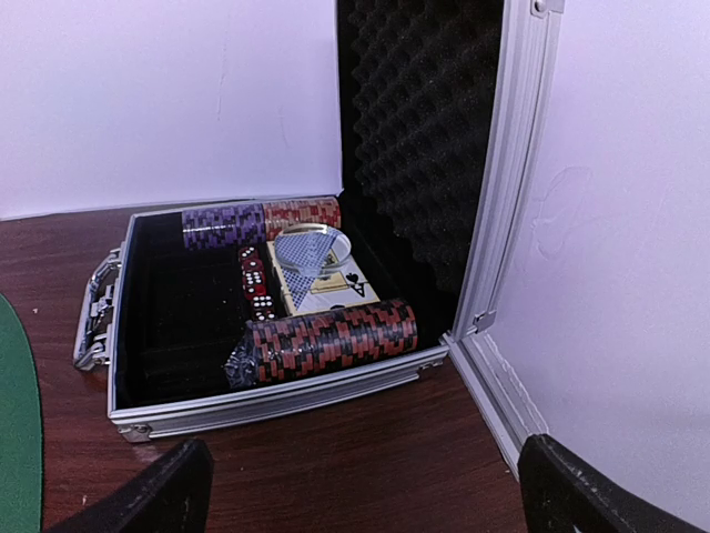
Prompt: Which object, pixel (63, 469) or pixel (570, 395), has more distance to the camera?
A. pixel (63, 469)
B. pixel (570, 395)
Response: B.

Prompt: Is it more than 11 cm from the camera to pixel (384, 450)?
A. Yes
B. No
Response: A.

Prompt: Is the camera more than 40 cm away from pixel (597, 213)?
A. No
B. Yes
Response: A.

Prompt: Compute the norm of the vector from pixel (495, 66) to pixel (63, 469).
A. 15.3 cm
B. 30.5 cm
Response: B.

